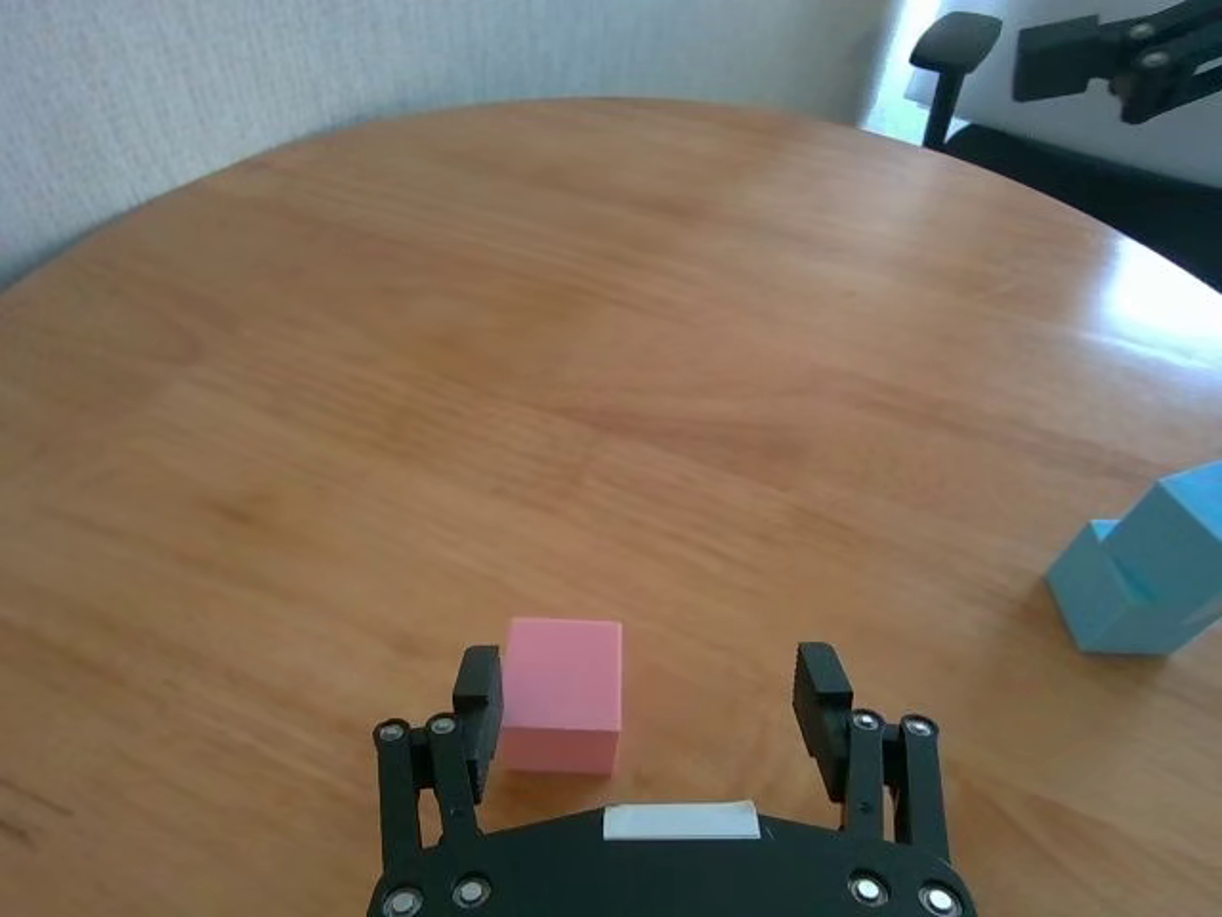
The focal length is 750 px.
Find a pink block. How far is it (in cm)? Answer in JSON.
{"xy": [560, 694], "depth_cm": 18.5}
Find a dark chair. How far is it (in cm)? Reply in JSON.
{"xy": [948, 41], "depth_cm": 101.6}
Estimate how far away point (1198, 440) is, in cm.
29.5
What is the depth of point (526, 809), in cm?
19.6
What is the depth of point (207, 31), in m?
0.37
